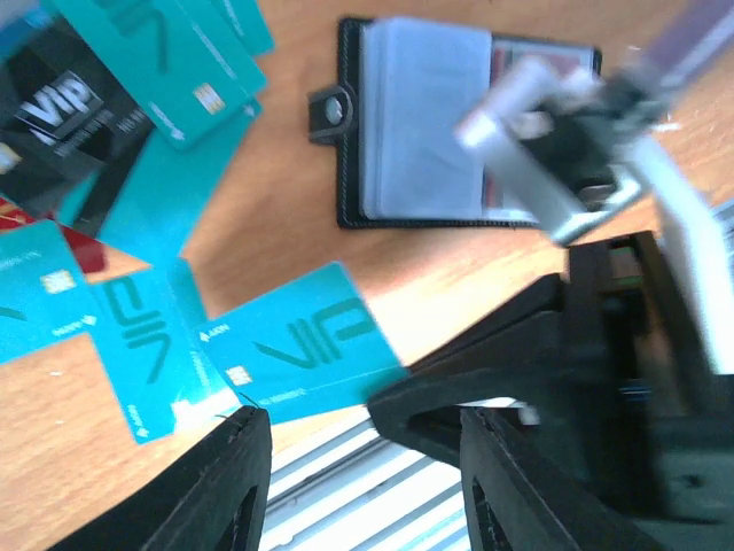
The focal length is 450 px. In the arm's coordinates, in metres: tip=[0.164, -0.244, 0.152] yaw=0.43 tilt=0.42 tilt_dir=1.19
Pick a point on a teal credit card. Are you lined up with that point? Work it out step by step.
Teal credit card: at (304, 350)
Where the gripper would land: (307, 336)
Error right in the image ≈ -0.001 m
Error up in the image ≈ -0.006 m
Image right, in the arm's axes = (cos(yaw), sin(yaw)) = (cos(0.43), sin(0.43)) = (0.909, 0.417)
Image up, in the arm's axes = (-sin(yaw), cos(yaw)) = (-0.417, 0.909)
Move = error right × image right + error up × image up = -0.001 × (0.909, 0.417) + (-0.006) × (-0.417, 0.909) = (0.002, -0.006) m
Goal = tip + move = (0.164, -0.244) + (0.002, -0.006) = (0.166, -0.250) m
Length of the move = √(0.002² + (-0.006)²) = 0.006 m
Lined up (within 0.02 m)? 0.006 < 0.02, so yes
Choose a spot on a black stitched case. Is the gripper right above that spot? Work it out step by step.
Black stitched case: at (335, 103)
Where the gripper would land: (307, 336)
Error right in the image ≈ 0.020 m
Error up in the image ≈ 0.087 m
Image right, in the arm's axes = (cos(yaw), sin(yaw)) = (cos(0.43), sin(0.43)) = (0.909, 0.417)
Image up, in the arm's axes = (-sin(yaw), cos(yaw)) = (-0.417, 0.909)
Move = error right × image right + error up × image up = 0.020 × (0.909, 0.417) + 0.087 × (-0.417, 0.909) = (-0.018, 0.087) m
Goal = tip + move = (0.164, -0.244) + (-0.018, 0.087) = (0.146, -0.157) m
Length of the move = √((-0.018)² + 0.087²) = 0.089 m
Lined up (within 0.02 m)? 0.089 ≥ 0.02, so no
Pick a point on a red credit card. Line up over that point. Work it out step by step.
Red credit card: at (87, 249)
Where the gripper would land: (307, 336)
Error right in the image ≈ -0.088 m
Error up in the image ≈ 0.025 m
Image right, in the arm's axes = (cos(yaw), sin(yaw)) = (cos(0.43), sin(0.43)) = (0.909, 0.417)
Image up, in the arm's axes = (-sin(yaw), cos(yaw)) = (-0.417, 0.909)
Move = error right × image right + error up × image up = -0.088 × (0.909, 0.417) + 0.025 × (-0.417, 0.909) = (-0.090, -0.014) m
Goal = tip + move = (0.164, -0.244) + (-0.090, -0.014) = (0.074, -0.258) m
Length of the move = √((-0.090)² + (-0.014)²) = 0.091 m
Already lined up (within 0.02 m)? 0.091 ≥ 0.02, so no
